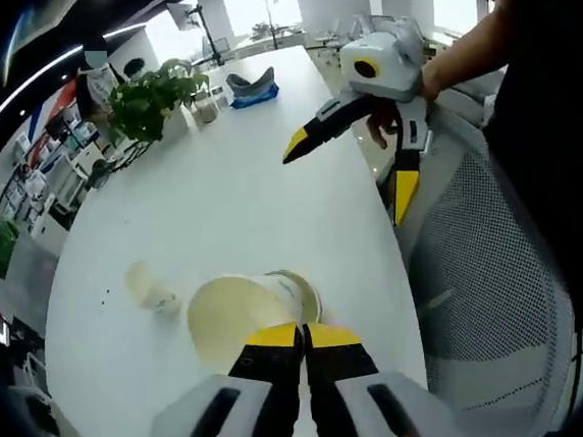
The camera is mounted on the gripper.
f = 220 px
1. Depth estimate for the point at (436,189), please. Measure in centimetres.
27.3 cm
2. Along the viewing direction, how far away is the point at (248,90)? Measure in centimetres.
62.5 cm
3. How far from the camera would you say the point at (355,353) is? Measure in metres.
0.069 m
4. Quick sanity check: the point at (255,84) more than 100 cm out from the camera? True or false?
false
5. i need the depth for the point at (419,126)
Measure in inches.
6.4 in
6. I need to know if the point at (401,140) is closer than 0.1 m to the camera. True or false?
false
